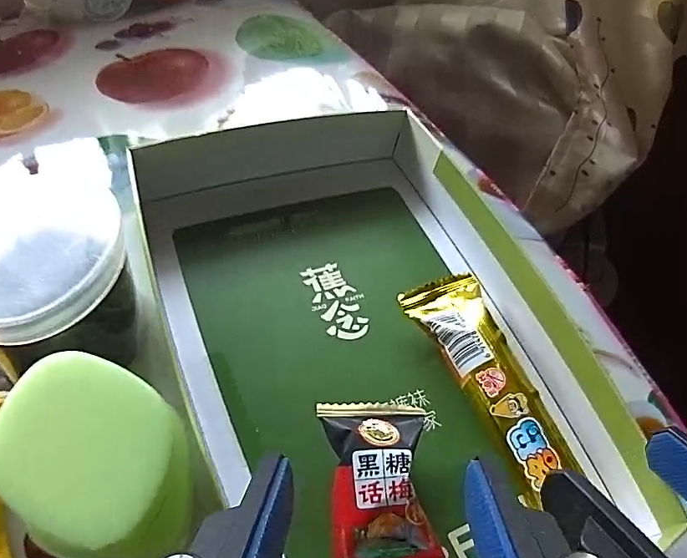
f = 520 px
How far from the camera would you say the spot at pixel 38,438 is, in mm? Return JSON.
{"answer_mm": 108}
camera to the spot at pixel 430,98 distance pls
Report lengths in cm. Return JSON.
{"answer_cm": 57.3}
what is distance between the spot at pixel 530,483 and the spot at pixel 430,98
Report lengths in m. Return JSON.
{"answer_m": 0.499}
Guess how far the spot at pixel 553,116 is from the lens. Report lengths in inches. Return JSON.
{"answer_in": 22.0}
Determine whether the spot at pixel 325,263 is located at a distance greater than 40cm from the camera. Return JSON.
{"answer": false}
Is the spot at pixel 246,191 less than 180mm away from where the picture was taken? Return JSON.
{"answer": false}
